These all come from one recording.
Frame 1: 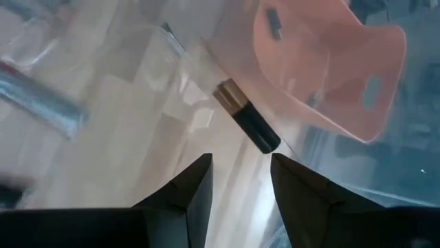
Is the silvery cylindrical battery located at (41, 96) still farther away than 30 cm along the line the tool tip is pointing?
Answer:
No.
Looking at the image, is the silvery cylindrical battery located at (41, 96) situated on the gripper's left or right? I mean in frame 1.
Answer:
Left!
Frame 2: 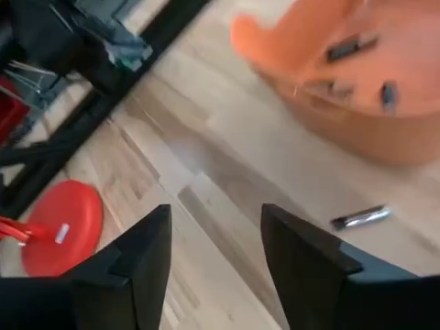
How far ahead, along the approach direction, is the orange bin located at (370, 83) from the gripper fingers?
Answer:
About 20.5 cm along the axis.
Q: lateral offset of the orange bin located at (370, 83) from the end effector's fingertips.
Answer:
That's 16.4 cm to the right.
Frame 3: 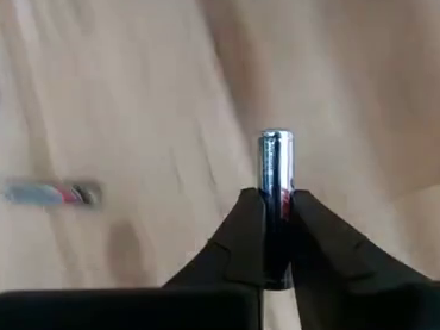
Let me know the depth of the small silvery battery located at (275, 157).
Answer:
That's 9.5 cm.
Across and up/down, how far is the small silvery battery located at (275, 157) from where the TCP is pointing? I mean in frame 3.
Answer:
0.2 cm to the left and 1.9 cm up, then it's aligned.
